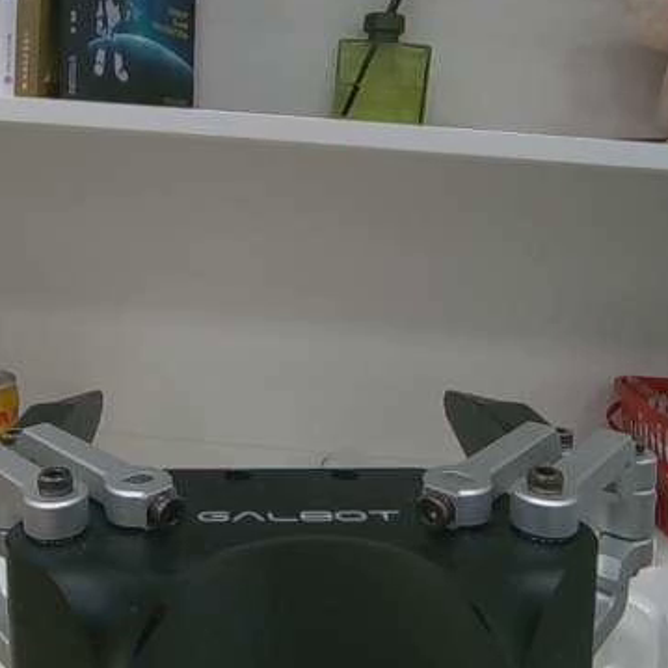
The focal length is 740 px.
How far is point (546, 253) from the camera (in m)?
0.754
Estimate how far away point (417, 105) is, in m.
0.705
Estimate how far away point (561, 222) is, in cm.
75.0
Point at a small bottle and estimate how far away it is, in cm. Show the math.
Location: (389, 92)
Edge pixels: (335, 63), (428, 70)
Apparent size = sqrt((428 - 335)^2 + (70 - 63)^2) = 93 px
Actual size ≈ 8.8 cm
Depth = focal length * actual size / apparent size = 740 * 8.8 / 93 = 70.0 cm
